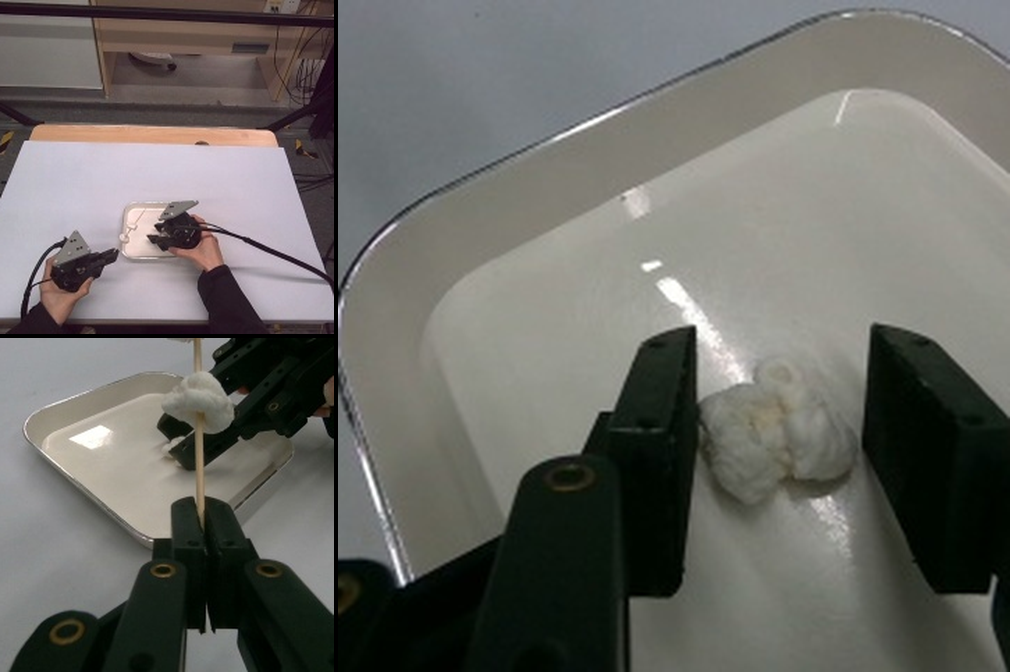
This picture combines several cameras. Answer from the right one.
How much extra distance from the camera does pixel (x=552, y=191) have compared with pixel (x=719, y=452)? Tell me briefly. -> Just about 4 cm.
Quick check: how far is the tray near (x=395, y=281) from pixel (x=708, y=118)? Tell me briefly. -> Around 8 cm.
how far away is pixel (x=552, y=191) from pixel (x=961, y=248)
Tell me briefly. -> Around 9 cm.
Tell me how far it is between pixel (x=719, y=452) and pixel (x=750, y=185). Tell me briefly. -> Roughly 7 cm in a straight line.
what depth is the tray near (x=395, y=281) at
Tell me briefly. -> 13 cm from the camera.
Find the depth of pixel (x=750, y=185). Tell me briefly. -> Somewhere near 14 cm.
